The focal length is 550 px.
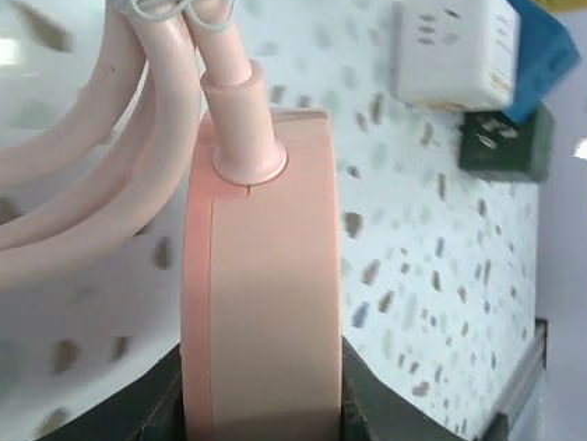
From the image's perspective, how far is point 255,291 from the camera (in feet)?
0.30

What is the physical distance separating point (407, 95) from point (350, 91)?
2.14 inches

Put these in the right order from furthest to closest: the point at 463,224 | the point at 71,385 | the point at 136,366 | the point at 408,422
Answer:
1. the point at 463,224
2. the point at 136,366
3. the point at 71,385
4. the point at 408,422

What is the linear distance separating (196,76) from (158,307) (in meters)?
0.13

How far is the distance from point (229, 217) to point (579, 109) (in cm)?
64.6

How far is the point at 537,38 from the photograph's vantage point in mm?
341

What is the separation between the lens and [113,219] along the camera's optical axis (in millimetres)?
93

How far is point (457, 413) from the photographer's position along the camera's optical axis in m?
0.48

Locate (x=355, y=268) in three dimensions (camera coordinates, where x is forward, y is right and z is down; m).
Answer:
(0.312, 0.036, 0.027)

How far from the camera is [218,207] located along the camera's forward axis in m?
0.10

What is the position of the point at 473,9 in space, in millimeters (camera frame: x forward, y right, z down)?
(297, 97, -113)

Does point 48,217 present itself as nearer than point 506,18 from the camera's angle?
Yes

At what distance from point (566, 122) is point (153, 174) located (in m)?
0.66

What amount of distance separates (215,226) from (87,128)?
27 mm

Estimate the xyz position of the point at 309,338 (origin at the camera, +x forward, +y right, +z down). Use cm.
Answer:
(9.1, 0.3, 2.0)

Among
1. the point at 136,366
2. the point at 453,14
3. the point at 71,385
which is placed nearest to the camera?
the point at 71,385

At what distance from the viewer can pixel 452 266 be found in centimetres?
43.7

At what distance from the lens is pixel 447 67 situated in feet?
1.00

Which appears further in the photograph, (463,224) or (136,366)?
(463,224)

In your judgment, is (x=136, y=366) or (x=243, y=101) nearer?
(x=243, y=101)

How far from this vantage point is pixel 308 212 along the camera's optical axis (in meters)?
0.10

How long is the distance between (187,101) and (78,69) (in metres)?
0.10

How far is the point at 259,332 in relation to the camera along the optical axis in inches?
3.58
